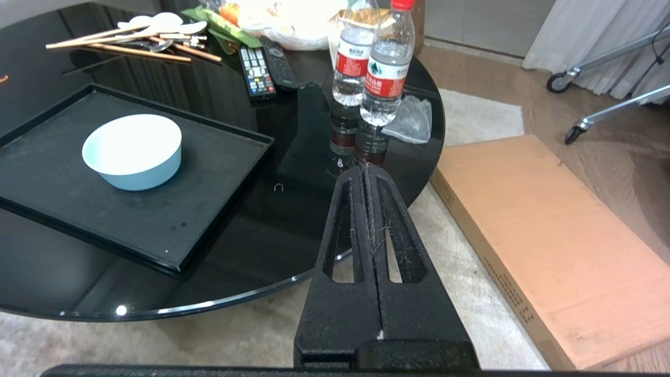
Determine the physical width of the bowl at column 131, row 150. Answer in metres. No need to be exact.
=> around 0.12m
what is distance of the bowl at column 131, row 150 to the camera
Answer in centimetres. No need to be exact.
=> around 49cm
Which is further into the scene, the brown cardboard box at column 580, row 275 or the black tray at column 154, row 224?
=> the brown cardboard box
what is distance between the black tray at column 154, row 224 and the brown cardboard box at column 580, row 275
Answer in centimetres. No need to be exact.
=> around 98cm
